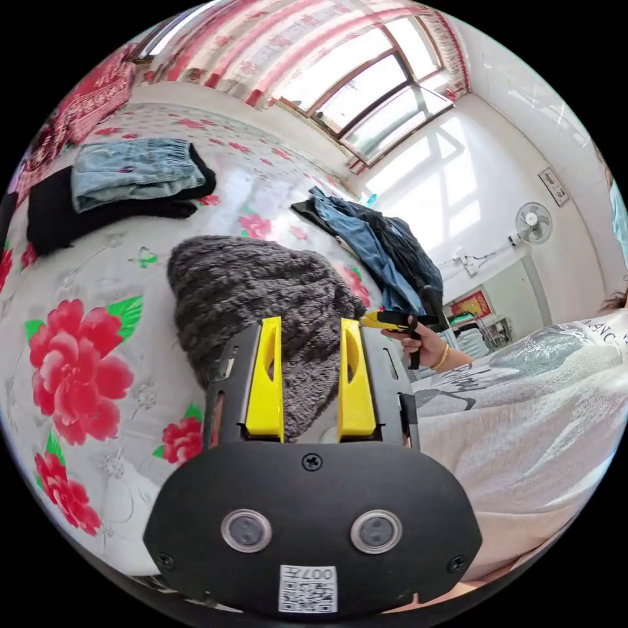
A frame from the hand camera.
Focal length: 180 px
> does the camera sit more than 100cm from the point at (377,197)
yes
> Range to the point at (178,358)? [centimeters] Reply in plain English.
It's roughly 20.1cm from the lens.
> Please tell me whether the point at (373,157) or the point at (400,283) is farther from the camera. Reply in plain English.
The point at (373,157), by depth.
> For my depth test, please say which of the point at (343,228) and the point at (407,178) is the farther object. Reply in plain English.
The point at (407,178) lies farther out.
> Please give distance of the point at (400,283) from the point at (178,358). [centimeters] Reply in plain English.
About 82.7cm.
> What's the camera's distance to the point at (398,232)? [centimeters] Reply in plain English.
Maybe 99.8cm.
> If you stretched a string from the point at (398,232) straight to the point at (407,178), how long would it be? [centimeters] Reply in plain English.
It comes to 145.4cm.
